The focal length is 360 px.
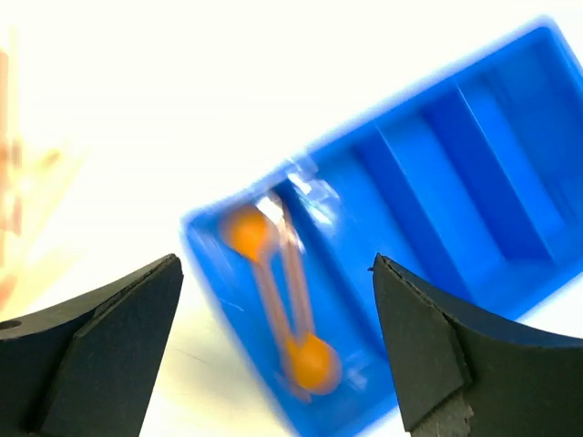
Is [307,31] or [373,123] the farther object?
[307,31]

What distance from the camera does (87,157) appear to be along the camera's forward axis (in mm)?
306

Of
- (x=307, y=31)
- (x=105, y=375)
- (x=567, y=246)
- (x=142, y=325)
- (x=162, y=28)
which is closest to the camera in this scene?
(x=105, y=375)

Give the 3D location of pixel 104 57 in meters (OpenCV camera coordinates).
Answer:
(-0.167, -0.148, 0.314)

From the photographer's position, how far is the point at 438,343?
8.4 centimetres

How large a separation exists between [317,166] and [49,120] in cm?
23.6

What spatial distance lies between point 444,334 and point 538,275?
0.861ft

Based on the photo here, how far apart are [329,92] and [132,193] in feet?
0.671

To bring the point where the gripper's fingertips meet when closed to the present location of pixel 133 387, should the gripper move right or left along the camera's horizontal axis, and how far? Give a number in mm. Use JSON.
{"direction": "left", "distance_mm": 40}

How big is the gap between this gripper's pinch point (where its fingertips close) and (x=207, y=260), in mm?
136

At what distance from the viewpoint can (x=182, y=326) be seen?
1.015ft

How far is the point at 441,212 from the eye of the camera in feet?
1.139

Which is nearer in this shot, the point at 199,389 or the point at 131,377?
the point at 131,377

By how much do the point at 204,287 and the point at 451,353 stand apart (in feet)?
0.863

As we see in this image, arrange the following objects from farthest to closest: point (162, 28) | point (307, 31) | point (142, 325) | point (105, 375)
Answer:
point (307, 31)
point (162, 28)
point (142, 325)
point (105, 375)

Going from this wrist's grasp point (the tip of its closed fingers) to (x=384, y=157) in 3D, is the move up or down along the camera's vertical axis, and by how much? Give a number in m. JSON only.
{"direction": "up", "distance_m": 0.072}

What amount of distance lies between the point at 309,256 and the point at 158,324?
213mm

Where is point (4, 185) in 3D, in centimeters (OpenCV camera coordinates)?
(-24.1, -3.2, 29.5)

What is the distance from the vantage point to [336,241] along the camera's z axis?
1.079ft

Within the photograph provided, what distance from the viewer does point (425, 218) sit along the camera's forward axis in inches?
11.41

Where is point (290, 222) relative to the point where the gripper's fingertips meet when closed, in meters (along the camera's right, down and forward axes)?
(0.005, -0.018, 0.174)

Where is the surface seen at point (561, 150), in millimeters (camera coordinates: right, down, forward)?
(251, -68, 328)

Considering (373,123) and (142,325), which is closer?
(142,325)

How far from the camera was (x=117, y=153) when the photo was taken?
0.310m

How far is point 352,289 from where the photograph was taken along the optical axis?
0.323 metres

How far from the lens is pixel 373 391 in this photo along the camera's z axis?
0.912 feet

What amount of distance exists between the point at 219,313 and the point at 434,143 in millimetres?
262
